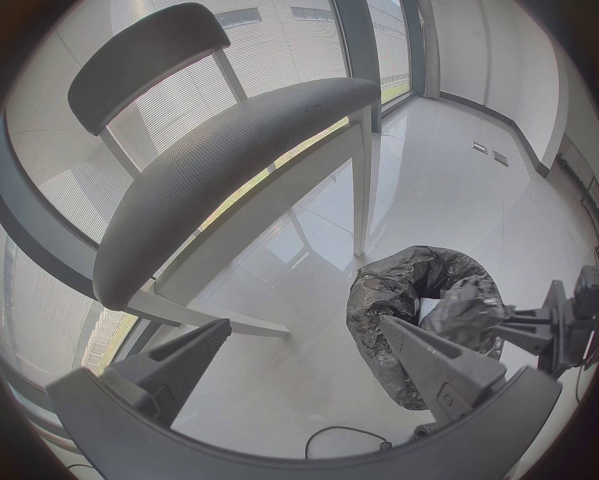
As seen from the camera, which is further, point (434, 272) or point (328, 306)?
point (328, 306)

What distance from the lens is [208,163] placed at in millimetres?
90

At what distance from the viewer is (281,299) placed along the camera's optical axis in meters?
0.483

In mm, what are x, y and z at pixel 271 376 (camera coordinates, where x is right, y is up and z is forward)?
(-78, -373, 364)

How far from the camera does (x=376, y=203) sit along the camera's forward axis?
0.589 metres

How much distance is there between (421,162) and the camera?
0.649m

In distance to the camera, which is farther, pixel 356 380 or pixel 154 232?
pixel 356 380

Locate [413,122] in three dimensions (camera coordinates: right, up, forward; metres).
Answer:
(0.878, 0.915, 0.896)

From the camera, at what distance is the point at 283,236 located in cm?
61.4

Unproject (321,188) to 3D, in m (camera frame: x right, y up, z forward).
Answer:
(0.099, 0.240, 0.710)

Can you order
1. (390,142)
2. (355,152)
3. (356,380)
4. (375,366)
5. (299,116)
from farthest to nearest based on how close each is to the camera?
(390,142)
(356,380)
(355,152)
(375,366)
(299,116)

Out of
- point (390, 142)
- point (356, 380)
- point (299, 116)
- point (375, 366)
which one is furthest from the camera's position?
point (390, 142)

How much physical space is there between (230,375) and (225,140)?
58.0 cm

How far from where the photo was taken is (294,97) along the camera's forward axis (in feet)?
0.392

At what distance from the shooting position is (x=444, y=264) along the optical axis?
20.7cm

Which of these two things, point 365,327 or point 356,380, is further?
point 356,380

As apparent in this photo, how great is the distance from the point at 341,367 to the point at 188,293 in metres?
0.402

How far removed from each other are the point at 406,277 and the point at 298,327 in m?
0.331

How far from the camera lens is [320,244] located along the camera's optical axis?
21.82 inches

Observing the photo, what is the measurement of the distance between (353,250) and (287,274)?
229mm

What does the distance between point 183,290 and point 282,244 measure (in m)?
0.469

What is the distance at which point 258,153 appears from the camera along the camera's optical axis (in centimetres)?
9.8

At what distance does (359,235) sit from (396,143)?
80.2cm
